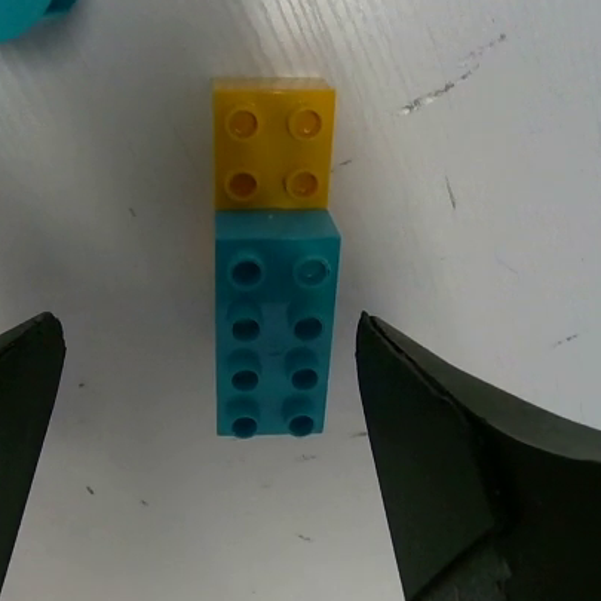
> Determine the physical width of the cyan-blue brick near (278, 255).
Options: 1.7 centimeters | 3.1 centimeters
3.1 centimeters
> What is the Euclidean distance between the yellow brick near (273, 125) and the cyan-blue brick near (278, 255)?
Options: 1.7 centimeters | 0.4 centimeters | 3.4 centimeters | 0.8 centimeters
3.4 centimeters
